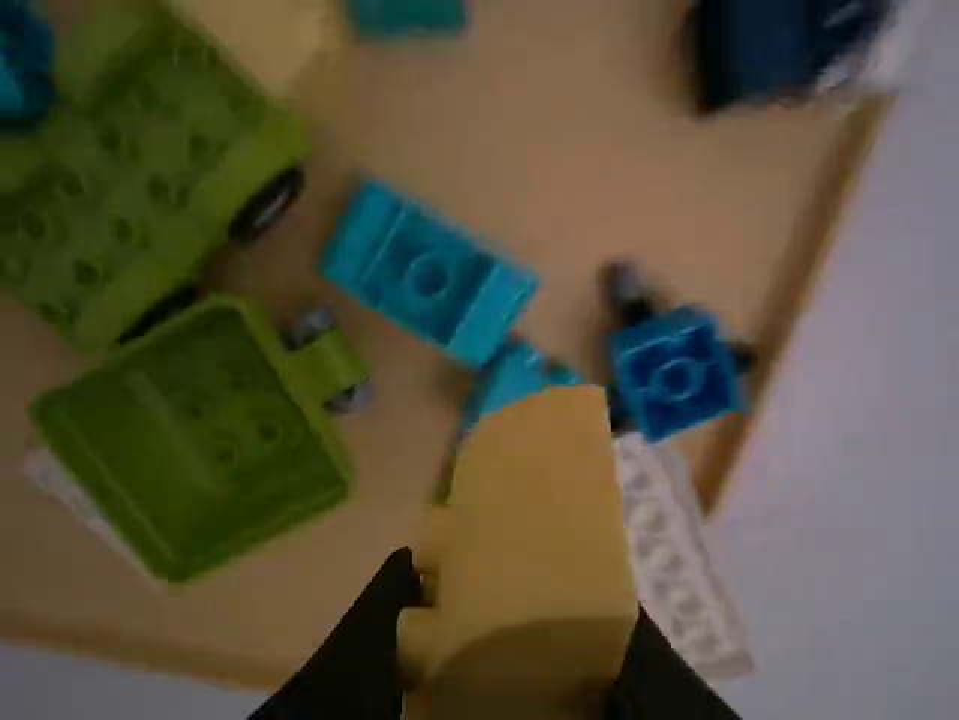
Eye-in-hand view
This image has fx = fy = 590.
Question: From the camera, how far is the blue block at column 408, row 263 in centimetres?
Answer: About 17.0 cm.

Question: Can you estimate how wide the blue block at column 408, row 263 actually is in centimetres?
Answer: About 3.2 cm.

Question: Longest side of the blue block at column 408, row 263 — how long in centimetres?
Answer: About 5.8 cm.

